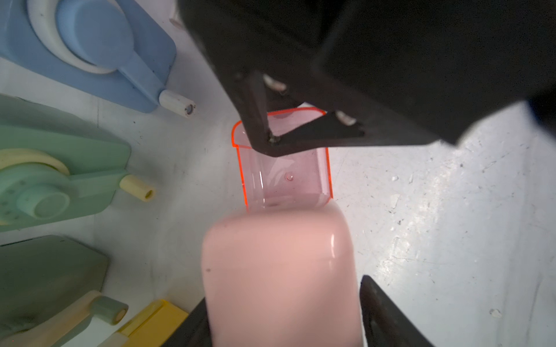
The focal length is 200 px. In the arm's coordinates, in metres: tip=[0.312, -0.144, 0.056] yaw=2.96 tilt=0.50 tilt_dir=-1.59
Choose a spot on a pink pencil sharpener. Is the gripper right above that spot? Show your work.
Pink pencil sharpener: pixel (280, 276)
Spot straight below the gripper: (293, 253)
Offset right in the image ≈ 0.002 m
Offset up in the image ≈ 0.023 m, after correcting for the viewing angle (in raw pixels, the point is below the landing spot)
Image right, in the arm's axes = (cos(yaw), sin(yaw)) = (cos(2.96), sin(2.96)) = (-0.984, 0.181)
Image up, in the arm's axes = (-sin(yaw), cos(yaw)) = (-0.181, -0.984)
Move = offset right × image right + offset up × image up = 0.002 × (-0.984, 0.181) + 0.023 × (-0.181, -0.984) = (-0.006, -0.022) m
Goal = tip + move = (0.312, -0.144) + (-0.006, -0.022) = (0.306, -0.166) m
Distance to move = √((-0.006)² + (-0.022)²) = 0.023 m
Lined up (within 0.02 m)? 0.023 ≥ 0.02, so no
